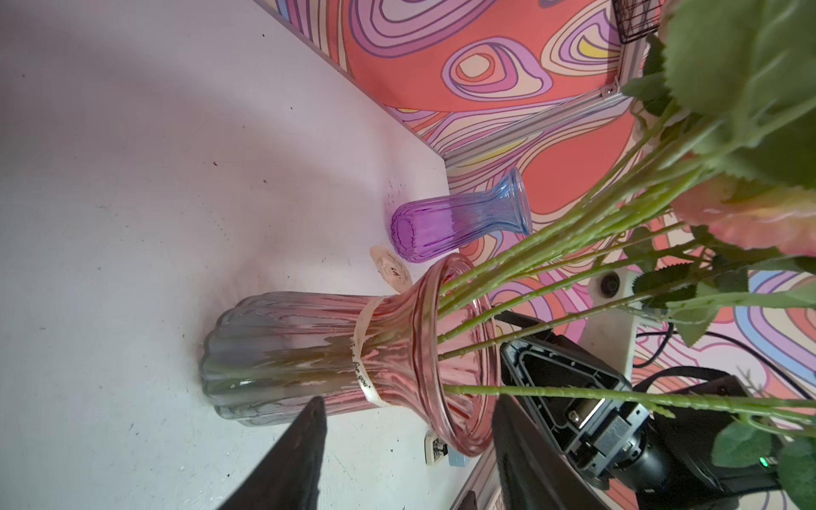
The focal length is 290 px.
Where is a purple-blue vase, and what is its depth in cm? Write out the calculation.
Pixel: (455, 221)
Endpoints: (391, 239), (527, 199)
Size in the image = sqrt((527 - 391)**2 + (239 - 199)**2) = 142 px
Real size ~ 23.1 cm
Depth = focal length * real size / size in the image = 290 * 23.1 / 142 = 47.2 cm
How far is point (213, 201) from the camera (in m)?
0.26
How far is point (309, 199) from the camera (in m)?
0.36
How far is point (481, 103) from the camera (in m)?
0.67
